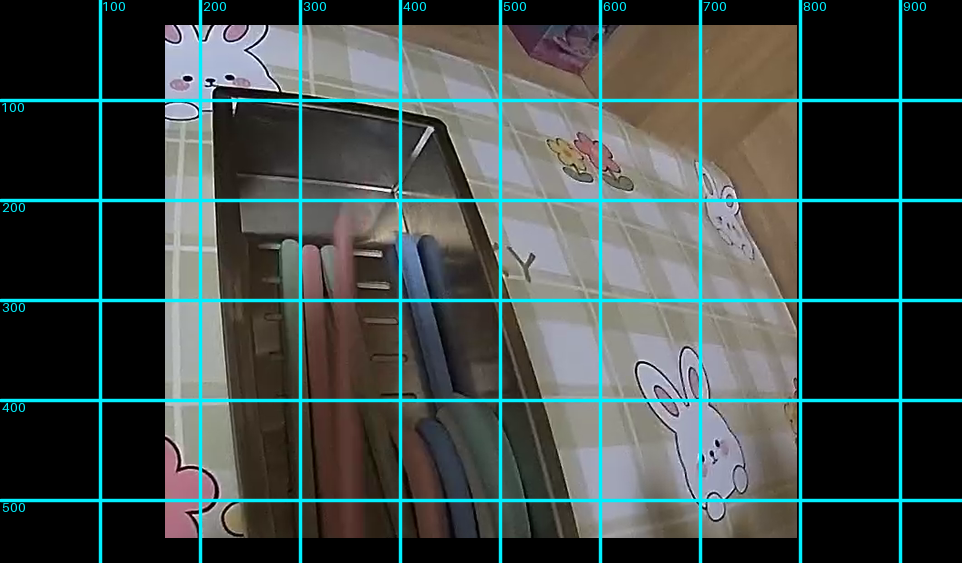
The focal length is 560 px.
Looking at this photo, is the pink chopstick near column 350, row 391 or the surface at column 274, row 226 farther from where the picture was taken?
surface at column 274, row 226
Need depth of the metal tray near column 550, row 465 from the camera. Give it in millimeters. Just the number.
162
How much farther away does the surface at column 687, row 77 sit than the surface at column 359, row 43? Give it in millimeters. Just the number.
120
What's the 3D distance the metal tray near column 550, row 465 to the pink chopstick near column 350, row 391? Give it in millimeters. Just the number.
68
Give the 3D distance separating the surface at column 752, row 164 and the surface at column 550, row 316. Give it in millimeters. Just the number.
378
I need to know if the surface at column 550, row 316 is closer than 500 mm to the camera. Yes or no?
yes
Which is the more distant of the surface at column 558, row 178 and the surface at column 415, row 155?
surface at column 558, row 178
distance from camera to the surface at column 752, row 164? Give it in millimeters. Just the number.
514
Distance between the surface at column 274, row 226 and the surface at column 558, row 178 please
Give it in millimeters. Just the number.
192
